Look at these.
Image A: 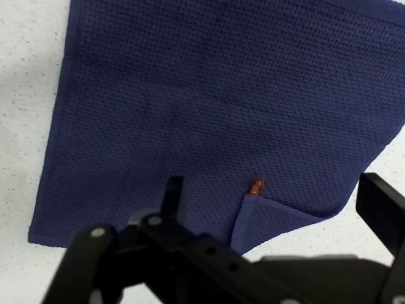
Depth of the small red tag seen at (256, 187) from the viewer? 13.5 inches
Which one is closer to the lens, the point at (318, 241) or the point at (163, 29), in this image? the point at (163, 29)
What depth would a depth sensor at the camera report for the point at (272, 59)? 10.6 inches
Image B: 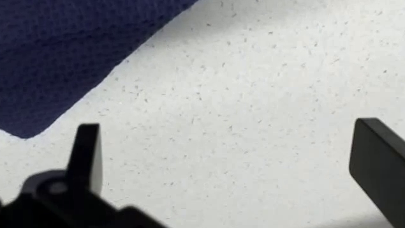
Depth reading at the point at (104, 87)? 11.7 inches
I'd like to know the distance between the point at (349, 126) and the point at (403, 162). 10.7 inches
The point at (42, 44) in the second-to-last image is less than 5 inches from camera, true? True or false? false
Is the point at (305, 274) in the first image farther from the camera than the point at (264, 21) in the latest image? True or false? false
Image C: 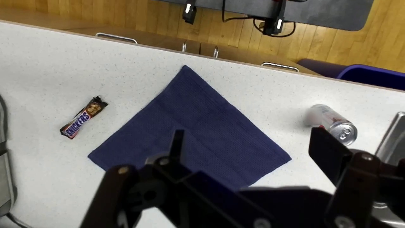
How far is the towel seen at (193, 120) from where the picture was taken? 20.6 inches
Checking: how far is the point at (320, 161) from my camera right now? 5.7 inches
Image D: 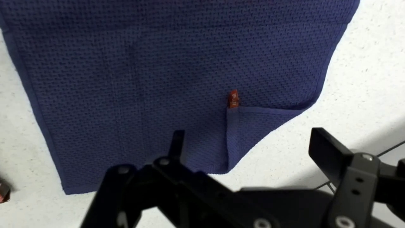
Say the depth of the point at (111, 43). 8.0 inches
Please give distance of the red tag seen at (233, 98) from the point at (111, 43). 5.5 inches
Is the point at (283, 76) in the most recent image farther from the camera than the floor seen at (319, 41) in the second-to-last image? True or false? false
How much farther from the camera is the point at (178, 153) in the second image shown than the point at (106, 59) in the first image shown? 4.4 inches
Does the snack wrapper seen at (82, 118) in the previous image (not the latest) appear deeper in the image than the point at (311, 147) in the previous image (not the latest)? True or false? true
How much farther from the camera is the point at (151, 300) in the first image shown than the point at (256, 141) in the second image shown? 2.5 inches
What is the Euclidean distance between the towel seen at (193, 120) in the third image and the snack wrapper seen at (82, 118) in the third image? 9.2 inches
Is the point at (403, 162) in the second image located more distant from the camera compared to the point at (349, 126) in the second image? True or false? false
